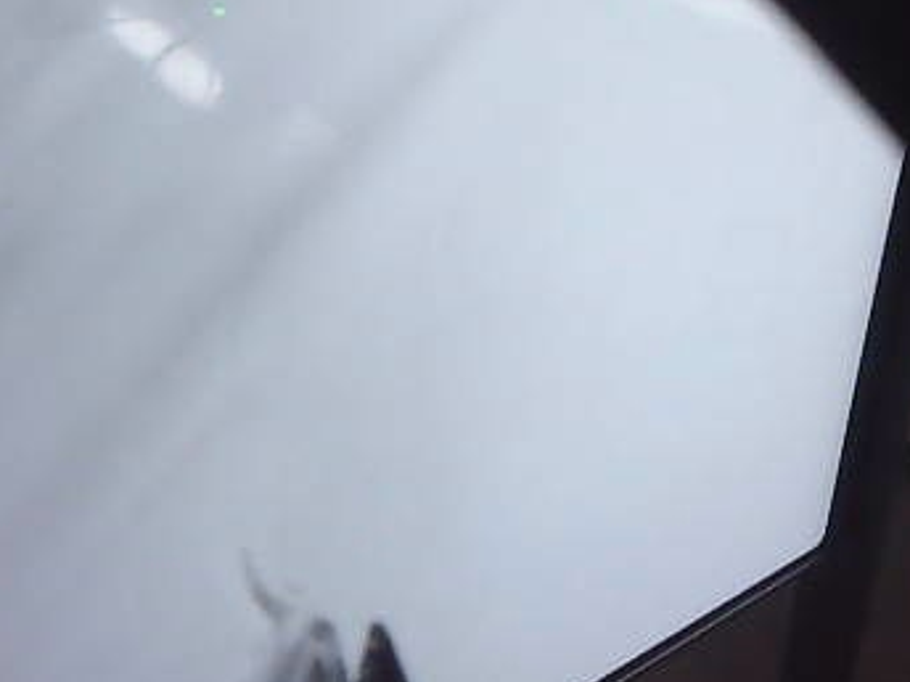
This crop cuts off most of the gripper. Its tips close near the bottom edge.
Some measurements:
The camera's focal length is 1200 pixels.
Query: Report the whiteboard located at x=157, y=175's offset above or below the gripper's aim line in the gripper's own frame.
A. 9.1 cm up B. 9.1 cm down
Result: B
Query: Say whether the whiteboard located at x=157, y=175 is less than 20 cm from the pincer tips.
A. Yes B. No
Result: B
